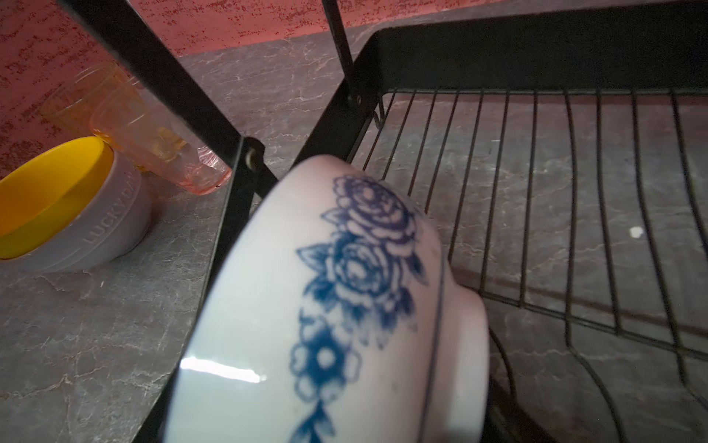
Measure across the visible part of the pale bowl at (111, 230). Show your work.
Actual size: about 11.7 cm
Edges: (76, 138), (76, 270)
Size in pixels = 270 - 138 = 132 px
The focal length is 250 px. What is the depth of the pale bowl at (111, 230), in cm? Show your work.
Depth = focal length * actual size / size in pixels = 250 * 11.7 / 132 = 22.2 cm
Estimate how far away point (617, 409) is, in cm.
11.0
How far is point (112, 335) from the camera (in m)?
0.205
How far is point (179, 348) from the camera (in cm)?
18.3
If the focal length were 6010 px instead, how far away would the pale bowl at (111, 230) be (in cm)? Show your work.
Depth = focal length * actual size / size in pixels = 6010 * 11.7 / 132 = 532.7 cm
